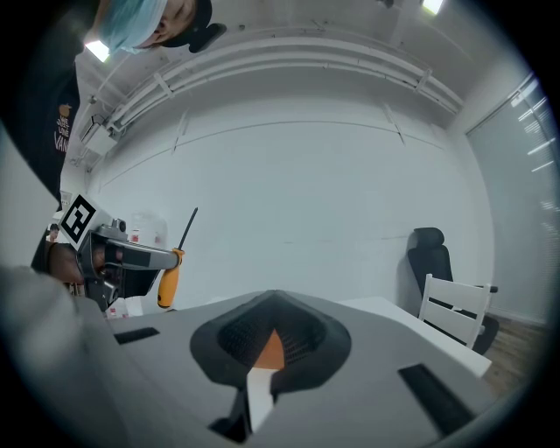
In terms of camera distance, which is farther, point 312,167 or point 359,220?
point 312,167

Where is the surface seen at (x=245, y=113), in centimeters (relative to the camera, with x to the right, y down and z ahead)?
(-38.2, -117.8, 116.4)

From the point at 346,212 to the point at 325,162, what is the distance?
42.9cm

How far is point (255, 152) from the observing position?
104.8 cm

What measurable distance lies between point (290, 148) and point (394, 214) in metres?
0.993

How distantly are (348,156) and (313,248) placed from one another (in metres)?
0.805

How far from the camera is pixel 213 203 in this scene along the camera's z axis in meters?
1.011

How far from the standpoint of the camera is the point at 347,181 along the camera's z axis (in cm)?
92.0

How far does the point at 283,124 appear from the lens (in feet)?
3.529

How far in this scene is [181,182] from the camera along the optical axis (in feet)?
3.600

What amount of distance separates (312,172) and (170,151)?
167.9 centimetres

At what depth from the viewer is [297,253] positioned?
0.875 m

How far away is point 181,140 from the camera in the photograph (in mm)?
1219

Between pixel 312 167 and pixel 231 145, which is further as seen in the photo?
pixel 231 145

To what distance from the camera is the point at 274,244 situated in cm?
90.3

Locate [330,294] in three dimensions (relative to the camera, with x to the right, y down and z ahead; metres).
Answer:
(0.337, 0.491, 0.805)

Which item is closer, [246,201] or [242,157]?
[246,201]
